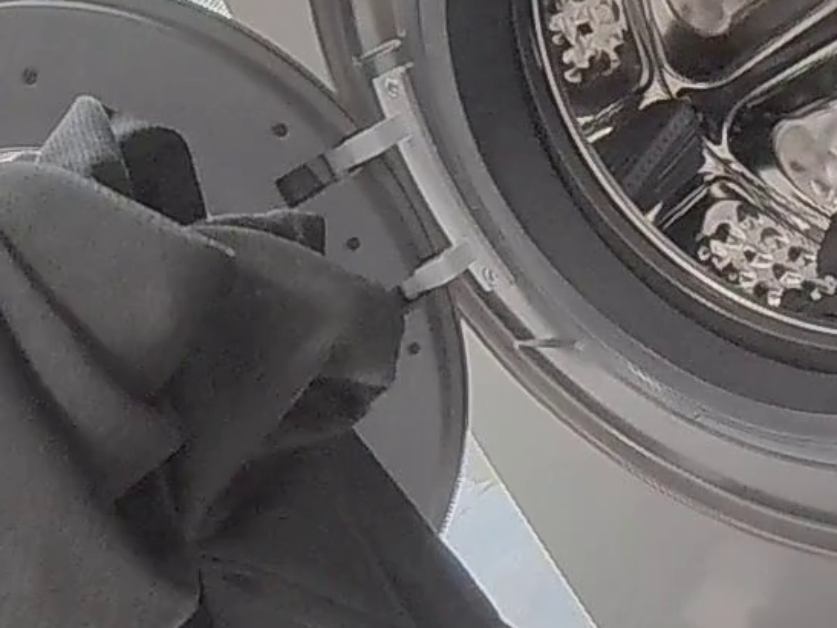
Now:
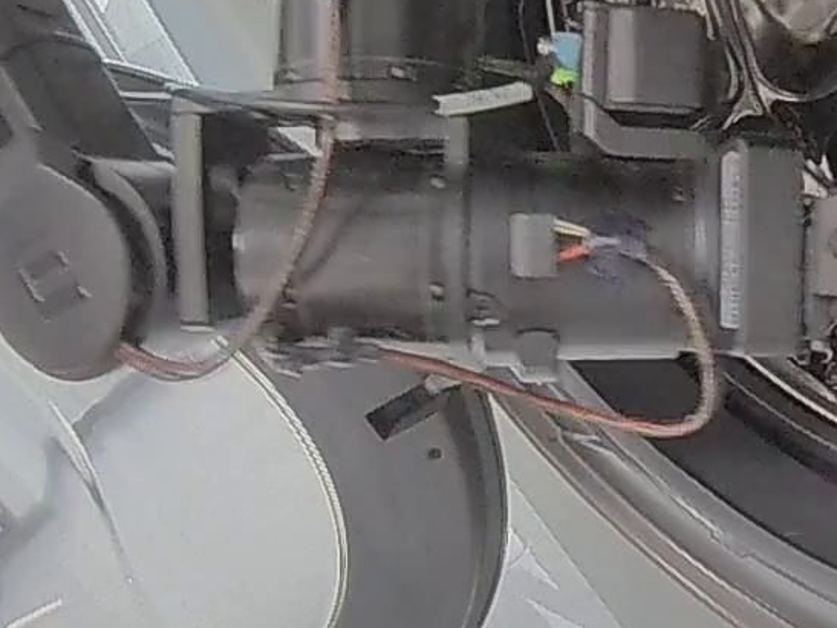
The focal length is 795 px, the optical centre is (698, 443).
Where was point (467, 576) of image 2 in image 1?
[433, 474]
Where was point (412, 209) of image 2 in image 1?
moved
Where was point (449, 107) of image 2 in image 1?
moved
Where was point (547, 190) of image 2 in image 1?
moved
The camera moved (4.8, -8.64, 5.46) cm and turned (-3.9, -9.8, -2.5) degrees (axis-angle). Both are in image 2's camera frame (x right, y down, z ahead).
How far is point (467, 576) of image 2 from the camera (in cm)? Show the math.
Match in image 1: (433, 474)
Lens distortion: small
Corrected for the turn = (433, 474) rotated by (3.9, 9.8, 2.5) degrees = (577, 411)
Parallax in y = 411 - 576 = -165 px
Pixels from centre = 411 - 443 = -32 px
Depth = (focal length × move down - pixels from centre × move ahead) / parallax = (795 × (-8.64) - (-32) × 5.46) / (-165) = (-6868.8 - (-174.72)) / (-165) = -6694.08 / (-165) = 40.6 cm
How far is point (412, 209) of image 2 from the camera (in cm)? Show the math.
Match in image 1: it moved, so can't triangulate
Depth ≈ 16.8 cm
